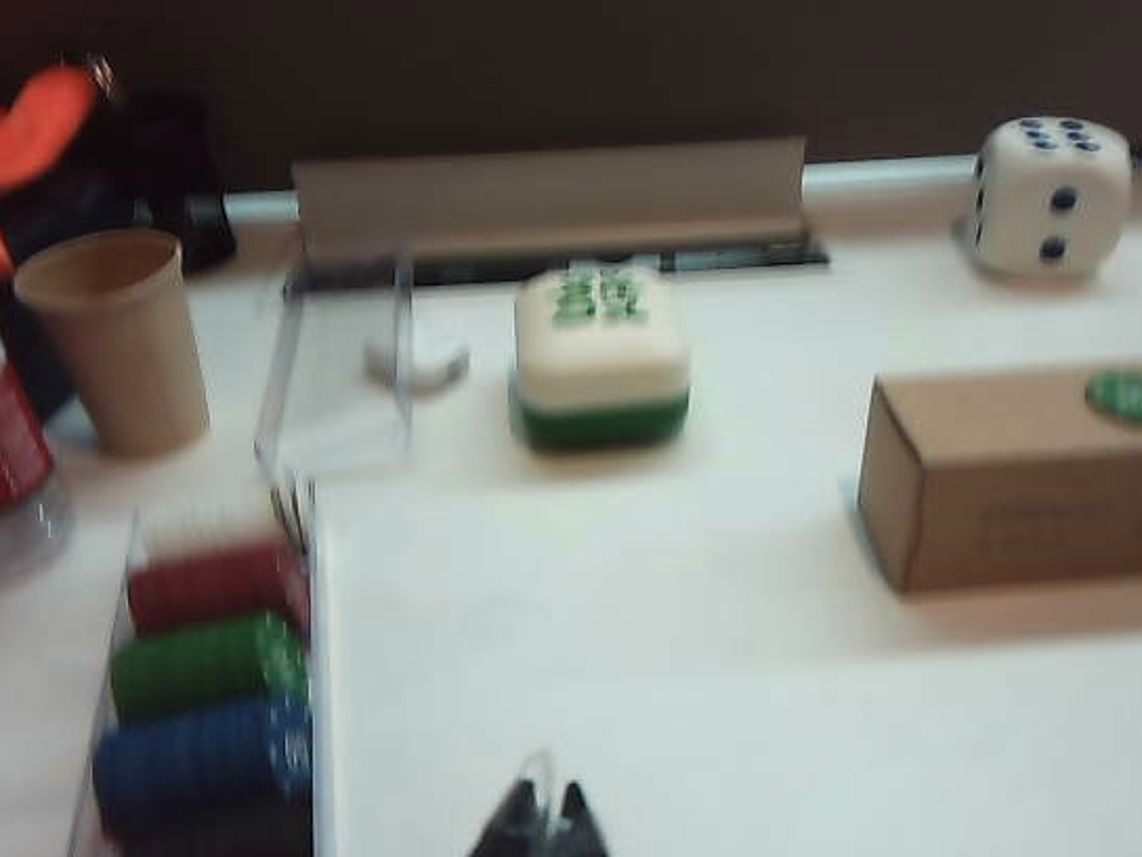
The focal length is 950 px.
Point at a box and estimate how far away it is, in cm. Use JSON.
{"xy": [1000, 479], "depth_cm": 37.2}
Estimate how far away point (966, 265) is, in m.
0.653
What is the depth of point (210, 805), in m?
0.290
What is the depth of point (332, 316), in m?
0.599
